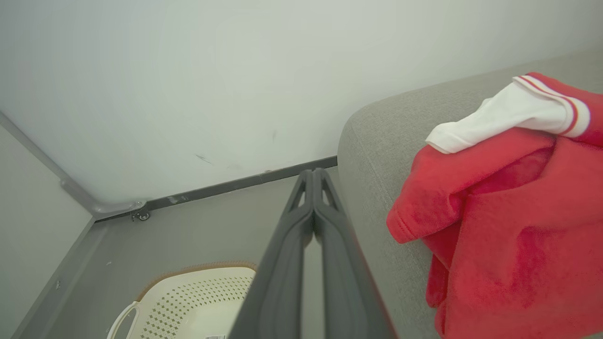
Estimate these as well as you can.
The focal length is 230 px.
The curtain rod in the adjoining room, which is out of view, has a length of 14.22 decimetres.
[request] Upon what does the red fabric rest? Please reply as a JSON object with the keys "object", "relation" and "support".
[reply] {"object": "red fabric", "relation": "on", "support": "grey upholstered furniture"}
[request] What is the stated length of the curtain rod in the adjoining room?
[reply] The stated length of the curtain rod is 14.22 decimetres.
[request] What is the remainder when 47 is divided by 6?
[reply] The remainder is 5.
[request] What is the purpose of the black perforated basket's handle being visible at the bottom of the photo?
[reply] The perforated basket is cream-coloured rather than black.
[request] I want the depth gap: how far behind pixel 414,270 is pixel 60,80 in centimetres? Answer in a sentence.
[reply] The gap is 37.3 cm.
[request] closer one? the clothing at 509,221 / pixel 408,50
Answer in a sentence.
[reply] The clothing at 509,221 is closest.
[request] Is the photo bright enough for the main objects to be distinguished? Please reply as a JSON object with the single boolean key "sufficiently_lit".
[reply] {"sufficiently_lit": true}
